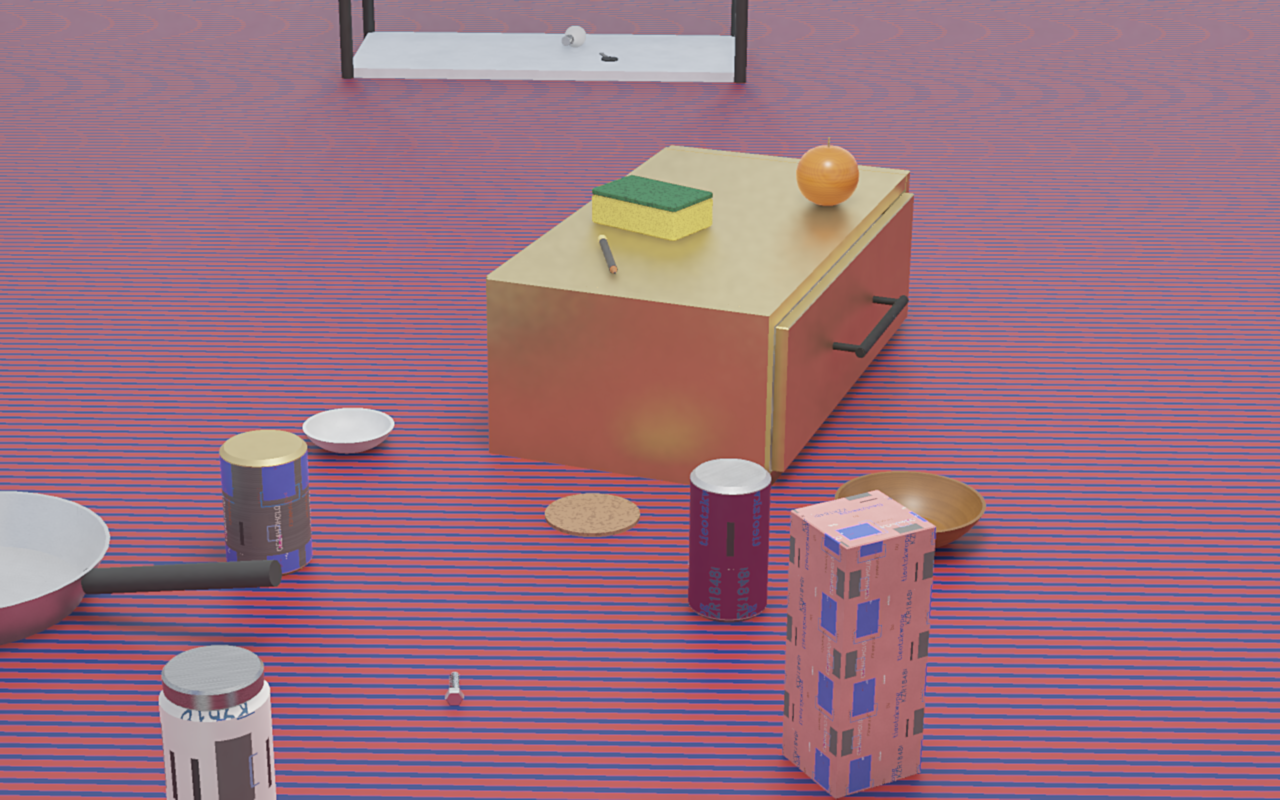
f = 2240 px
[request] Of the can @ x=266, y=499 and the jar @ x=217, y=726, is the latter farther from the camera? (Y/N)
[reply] N
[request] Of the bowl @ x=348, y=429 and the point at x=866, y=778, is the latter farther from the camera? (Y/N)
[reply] N
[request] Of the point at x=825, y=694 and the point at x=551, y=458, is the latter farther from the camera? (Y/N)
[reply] Y
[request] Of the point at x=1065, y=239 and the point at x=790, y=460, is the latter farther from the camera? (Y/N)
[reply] N
